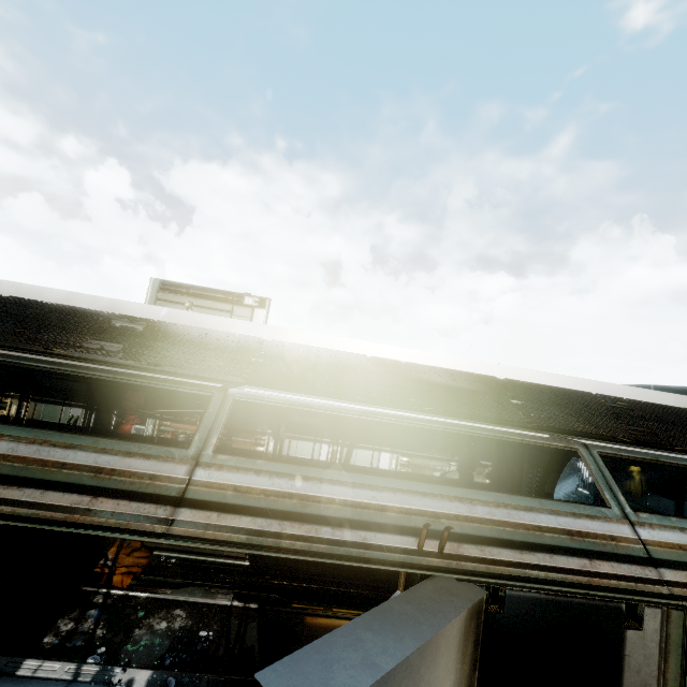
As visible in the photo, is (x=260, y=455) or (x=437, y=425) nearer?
(x=437, y=425)

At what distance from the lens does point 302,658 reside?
4.75 feet

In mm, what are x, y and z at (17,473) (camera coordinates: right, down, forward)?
(-2223, 890, 2344)

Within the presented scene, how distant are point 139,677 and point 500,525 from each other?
527cm

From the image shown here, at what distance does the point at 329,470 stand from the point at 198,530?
1.00m

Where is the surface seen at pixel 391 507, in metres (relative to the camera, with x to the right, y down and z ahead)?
(0.37, 1.25, 2.63)

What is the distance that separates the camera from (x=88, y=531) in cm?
212

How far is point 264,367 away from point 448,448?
810cm

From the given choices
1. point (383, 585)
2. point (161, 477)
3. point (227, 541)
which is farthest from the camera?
point (383, 585)

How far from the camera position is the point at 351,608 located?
6.60 metres

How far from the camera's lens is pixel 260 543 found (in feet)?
7.49

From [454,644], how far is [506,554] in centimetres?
87

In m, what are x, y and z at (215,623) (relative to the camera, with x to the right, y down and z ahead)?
(-2.14, 4.67, 5.74)

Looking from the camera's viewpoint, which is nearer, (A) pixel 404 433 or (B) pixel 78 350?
(B) pixel 78 350

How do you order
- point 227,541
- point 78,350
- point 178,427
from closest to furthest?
point 227,541 < point 78,350 < point 178,427

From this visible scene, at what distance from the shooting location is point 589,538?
8.95ft

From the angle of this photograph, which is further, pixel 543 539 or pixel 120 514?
pixel 543 539

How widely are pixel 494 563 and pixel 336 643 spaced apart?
1442 millimetres

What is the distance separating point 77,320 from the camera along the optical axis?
465 centimetres

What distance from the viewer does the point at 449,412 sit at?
440 cm

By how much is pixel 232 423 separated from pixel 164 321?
19.4ft

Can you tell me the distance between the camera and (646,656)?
2.32m

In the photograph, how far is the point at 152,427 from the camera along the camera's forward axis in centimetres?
991
